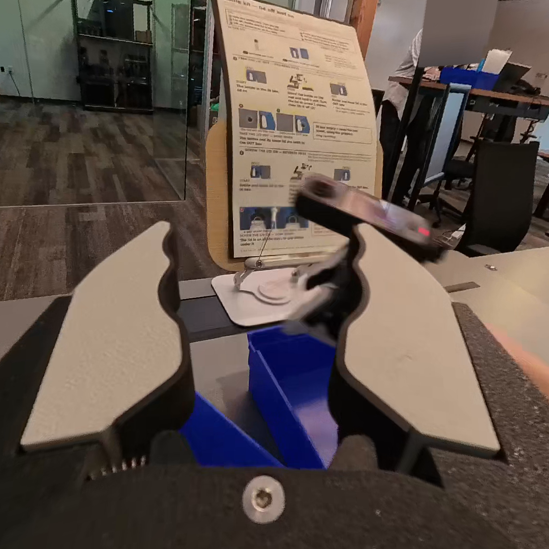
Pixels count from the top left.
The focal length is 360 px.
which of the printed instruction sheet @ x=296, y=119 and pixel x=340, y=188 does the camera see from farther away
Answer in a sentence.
It's the printed instruction sheet @ x=296, y=119.
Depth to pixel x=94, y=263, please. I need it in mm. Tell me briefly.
Somewhere near 2039 millimeters.
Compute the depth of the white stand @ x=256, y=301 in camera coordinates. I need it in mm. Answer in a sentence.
The depth is 717 millimeters.
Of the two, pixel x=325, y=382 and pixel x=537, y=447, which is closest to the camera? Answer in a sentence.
That would be pixel x=537, y=447.
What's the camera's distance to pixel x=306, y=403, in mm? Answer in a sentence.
I'd estimate 536 millimeters.
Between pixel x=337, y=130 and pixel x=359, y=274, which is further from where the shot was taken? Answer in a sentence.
That's pixel x=337, y=130.
